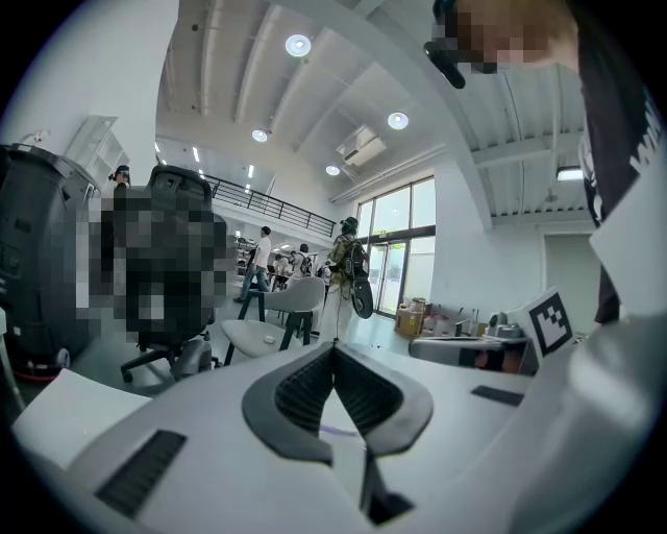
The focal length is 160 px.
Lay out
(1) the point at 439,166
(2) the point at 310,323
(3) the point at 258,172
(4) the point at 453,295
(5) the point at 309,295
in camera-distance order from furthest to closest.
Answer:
(3) the point at 258,172, (1) the point at 439,166, (4) the point at 453,295, (5) the point at 309,295, (2) the point at 310,323

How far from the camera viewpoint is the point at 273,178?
511.0 cm

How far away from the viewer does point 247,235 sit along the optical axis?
5.220m

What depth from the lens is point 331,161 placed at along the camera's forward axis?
17.616 ft

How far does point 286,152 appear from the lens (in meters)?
4.965

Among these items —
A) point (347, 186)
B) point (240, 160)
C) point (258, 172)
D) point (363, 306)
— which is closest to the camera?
point (363, 306)

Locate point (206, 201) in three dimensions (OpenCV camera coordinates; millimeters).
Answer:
(-515, -262, 517)

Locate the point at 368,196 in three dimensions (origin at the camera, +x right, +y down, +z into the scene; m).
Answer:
(1.310, -2.557, 5.458)

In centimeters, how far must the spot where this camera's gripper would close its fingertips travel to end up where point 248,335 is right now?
75.7

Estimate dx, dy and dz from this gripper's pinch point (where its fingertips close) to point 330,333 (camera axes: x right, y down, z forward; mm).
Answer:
(-31, 717, 1602)

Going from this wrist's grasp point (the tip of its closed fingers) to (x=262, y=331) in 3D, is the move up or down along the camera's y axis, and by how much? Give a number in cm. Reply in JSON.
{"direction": "down", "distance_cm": 30.1}

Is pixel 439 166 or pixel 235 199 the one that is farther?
pixel 235 199

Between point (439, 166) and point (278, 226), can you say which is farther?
point (278, 226)

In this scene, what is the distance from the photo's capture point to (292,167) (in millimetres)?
5263

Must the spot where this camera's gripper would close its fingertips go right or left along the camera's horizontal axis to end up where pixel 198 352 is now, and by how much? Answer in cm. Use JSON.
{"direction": "left", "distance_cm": 17.9}

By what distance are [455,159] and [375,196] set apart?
4.420 meters

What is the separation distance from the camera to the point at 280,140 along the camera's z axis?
4.706 meters

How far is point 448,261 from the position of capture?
3.019m

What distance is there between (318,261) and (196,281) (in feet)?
20.497

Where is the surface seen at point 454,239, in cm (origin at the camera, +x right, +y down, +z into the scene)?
(270.5, -58.7, 296.0)

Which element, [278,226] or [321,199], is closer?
[278,226]

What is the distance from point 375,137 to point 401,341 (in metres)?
5.073

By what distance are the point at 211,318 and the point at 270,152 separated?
6025 mm

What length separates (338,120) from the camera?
3.757 m

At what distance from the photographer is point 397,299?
4.250m

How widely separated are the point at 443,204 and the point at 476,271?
177.7 cm

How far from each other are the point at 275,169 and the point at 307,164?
130.1 centimetres
